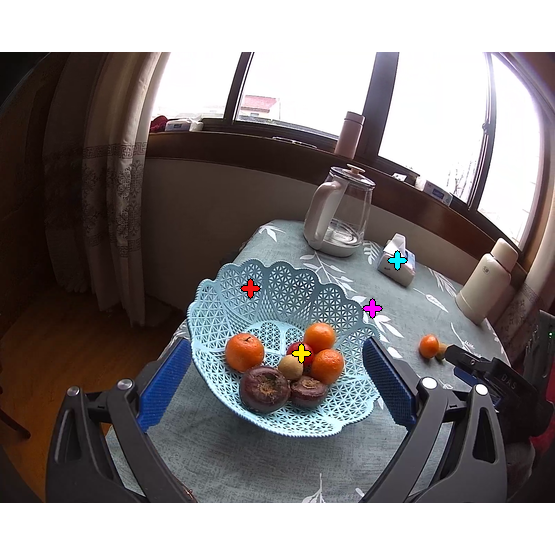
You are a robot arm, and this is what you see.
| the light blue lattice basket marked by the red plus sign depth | 27.0 centimeters |
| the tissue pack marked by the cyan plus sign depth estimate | 44.1 centimeters |
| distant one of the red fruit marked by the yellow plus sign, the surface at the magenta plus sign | the surface at the magenta plus sign |
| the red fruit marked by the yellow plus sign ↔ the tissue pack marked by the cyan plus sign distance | 36.3 centimeters |
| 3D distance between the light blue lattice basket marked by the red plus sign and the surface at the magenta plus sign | 22.3 centimeters |
